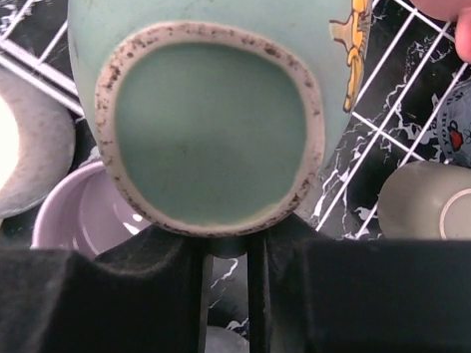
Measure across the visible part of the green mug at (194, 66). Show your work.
Real size: about 6.1 cm
Endpoints: (72, 66), (362, 66)
Size in pixels = 362 - 72 = 290 px
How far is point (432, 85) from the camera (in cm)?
32.0
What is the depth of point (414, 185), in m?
0.240
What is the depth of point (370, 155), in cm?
31.4
